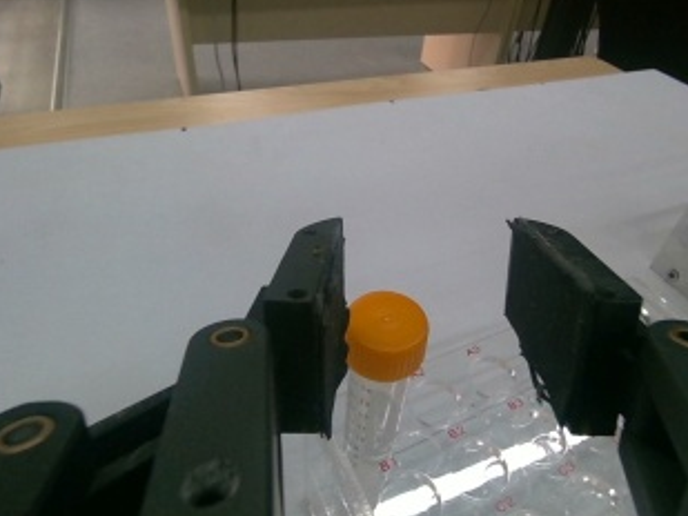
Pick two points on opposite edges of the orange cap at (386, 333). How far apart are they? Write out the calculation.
Physical span ≈ 2.2 cm
Endpoints: (379, 381), (393, 293)
Span in pixels = sqrt((393 - 379)^2 + (381 - 293)^2) = 89 px
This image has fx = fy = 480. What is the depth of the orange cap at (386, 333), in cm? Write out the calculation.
Depth = focal length * physical span / span in pixels = 480 * 2.2 / 89 = 11.9 cm
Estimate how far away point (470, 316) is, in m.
0.279
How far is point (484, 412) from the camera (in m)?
0.232
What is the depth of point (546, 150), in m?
0.439
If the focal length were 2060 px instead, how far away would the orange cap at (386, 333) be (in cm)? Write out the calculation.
Depth = focal length * physical span / span in pixels = 2060 * 2.2 / 89 = 50.9 cm
